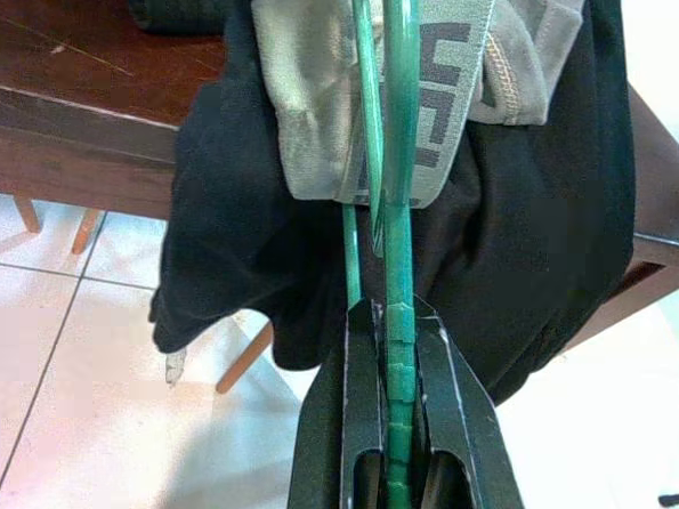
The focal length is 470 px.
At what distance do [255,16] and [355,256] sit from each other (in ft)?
0.301

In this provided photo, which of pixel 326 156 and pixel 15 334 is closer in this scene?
pixel 326 156

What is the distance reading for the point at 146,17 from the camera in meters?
0.177

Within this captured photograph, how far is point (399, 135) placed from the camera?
0.228ft

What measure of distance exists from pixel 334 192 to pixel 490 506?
10.7 cm

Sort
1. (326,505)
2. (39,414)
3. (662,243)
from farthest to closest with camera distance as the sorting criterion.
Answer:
(39,414) > (662,243) > (326,505)

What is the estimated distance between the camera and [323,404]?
7.6cm

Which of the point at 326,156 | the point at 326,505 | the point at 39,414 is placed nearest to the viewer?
the point at 326,505

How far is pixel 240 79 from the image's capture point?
158 millimetres

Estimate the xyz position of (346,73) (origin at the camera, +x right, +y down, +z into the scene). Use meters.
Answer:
(0.002, -0.058, 0.148)

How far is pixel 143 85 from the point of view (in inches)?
6.54

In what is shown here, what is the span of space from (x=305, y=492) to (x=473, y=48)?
0.362 feet

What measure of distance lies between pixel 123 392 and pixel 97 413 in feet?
0.158

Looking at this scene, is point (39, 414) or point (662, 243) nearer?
point (662, 243)

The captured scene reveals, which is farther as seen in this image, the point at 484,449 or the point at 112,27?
the point at 112,27

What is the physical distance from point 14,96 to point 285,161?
90 mm

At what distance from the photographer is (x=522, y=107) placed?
186 millimetres

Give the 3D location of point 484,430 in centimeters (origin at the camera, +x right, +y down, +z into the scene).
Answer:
(2.2, 2.7, 6.9)

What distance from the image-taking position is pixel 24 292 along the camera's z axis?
0.796 metres

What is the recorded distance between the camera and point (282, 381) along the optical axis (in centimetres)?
87.8

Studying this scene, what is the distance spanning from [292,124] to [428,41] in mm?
48

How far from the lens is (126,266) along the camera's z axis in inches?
34.94

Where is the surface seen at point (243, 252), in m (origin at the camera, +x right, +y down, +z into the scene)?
(-0.034, -0.001, 0.163)
